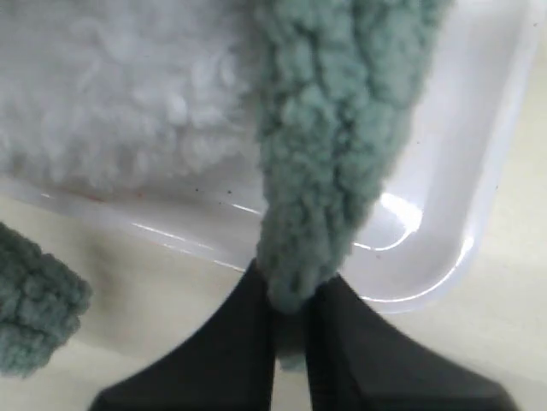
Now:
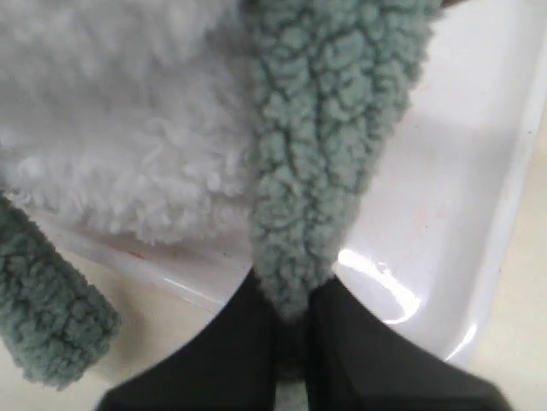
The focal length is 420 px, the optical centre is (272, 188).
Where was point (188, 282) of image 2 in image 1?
[161, 226]
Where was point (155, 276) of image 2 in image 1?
[122, 222]
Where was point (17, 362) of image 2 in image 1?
out of view
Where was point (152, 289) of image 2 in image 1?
[120, 236]
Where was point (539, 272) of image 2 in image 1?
[538, 183]
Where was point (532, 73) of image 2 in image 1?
out of view
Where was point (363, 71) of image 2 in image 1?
out of view
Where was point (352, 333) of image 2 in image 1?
on the gripper
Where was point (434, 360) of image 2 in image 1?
on the gripper
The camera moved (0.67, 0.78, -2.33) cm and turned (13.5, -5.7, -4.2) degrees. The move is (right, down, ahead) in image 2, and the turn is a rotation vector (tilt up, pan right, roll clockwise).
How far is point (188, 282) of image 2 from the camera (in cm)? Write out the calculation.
Match in image 1: (161, 226)
Lens distortion: small
Corrected for the turn = (161, 226) rotated by (-13.5, 5.7, 4.2) degrees = (194, 321)
Shift in y = 321 − 282 = 39 px
Pixels from centre = 321 − 188 = 133 px
Depth = (focal length × move down − pixels from centre × move ahead) / shift = (420 × 0.78 − 133 × (-2.33)) / 39 = (327.6 − (-309.89)) / 39 = 637.49 / 39 = 16.3 cm
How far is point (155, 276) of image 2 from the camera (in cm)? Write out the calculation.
Match in image 1: (122, 222)
Lens distortion: small
Corrected for the turn = (122, 222) rotated by (-13.5, 5.7, 4.2) degrees = (156, 313)
Shift in y = 313 − 276 = 37 px
Pixels from centre = 313 − 188 = 125 px
Depth = (focal length × move down − pixels from centre × move ahead) / shift = (420 × 0.78 − 125 × (-2.33)) / 37 = (327.6 − (-291.25)) / 37 = 618.85 / 37 = 16.7 cm
